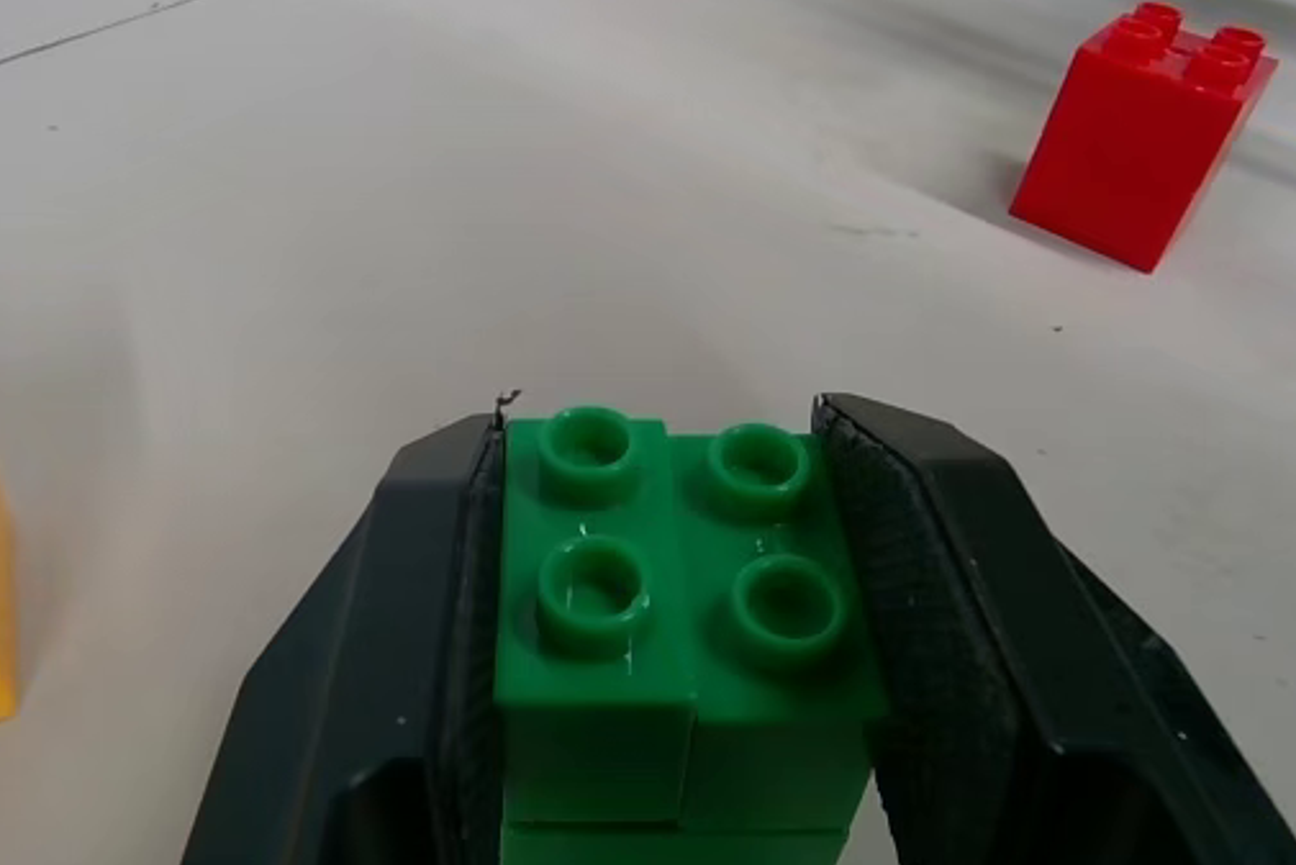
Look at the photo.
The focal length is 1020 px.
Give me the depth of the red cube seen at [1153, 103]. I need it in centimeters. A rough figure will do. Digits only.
19
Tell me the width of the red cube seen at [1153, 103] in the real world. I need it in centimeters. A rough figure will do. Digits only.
3
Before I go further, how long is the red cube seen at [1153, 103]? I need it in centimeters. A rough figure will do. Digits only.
5
